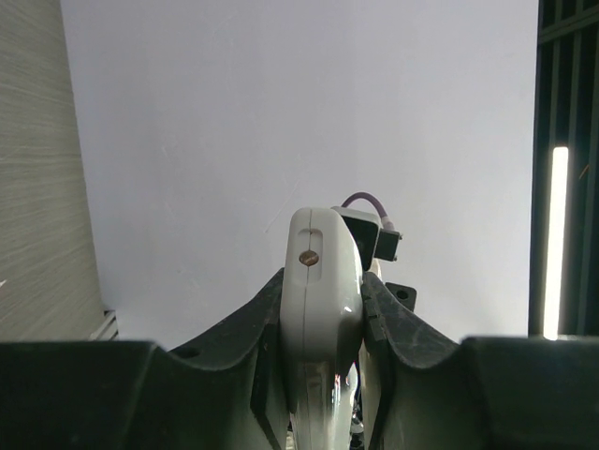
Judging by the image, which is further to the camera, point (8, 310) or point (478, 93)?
point (478, 93)

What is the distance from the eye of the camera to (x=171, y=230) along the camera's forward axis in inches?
30.93

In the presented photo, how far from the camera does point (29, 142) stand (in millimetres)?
555

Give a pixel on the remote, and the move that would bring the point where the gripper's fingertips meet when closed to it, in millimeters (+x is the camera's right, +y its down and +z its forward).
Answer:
(316, 300), offset (-5, -1, -54)

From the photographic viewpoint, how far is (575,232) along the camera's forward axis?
2405 millimetres

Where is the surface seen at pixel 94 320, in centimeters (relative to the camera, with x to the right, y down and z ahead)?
(-35.0, 16.3, 71.8)

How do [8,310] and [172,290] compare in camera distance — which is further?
[172,290]

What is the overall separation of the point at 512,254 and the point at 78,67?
943 mm

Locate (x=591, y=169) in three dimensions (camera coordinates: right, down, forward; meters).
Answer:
(1.676, -0.320, 2.175)

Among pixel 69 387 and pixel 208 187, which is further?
pixel 208 187

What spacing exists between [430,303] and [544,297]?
225.3cm

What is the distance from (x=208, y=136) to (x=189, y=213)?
0.15 metres

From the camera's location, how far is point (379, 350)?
0.246ft

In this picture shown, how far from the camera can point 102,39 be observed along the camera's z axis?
0.71m

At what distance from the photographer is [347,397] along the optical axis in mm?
111

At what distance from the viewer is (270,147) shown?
78.6 centimetres

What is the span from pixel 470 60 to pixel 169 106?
597mm

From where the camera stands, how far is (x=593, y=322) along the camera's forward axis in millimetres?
2377
